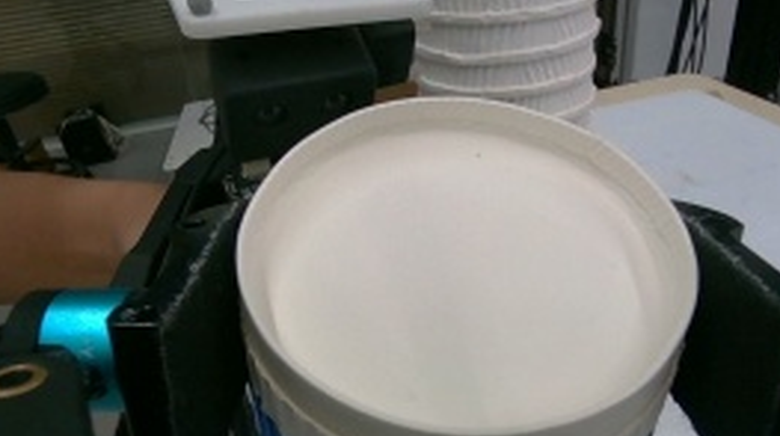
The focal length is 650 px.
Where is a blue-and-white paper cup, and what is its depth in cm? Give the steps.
Position in the image: (470, 277)
Edge pixels: (253, 366), (674, 366)
Span in pixels = 674 - 253 = 421 px
Real span: about 5.2 cm
Distance = focal length * real span / span in pixels = 650 * 5.2 / 421 = 8.0 cm
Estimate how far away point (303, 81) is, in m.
0.17
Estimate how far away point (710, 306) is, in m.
0.09
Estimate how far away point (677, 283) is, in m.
0.09
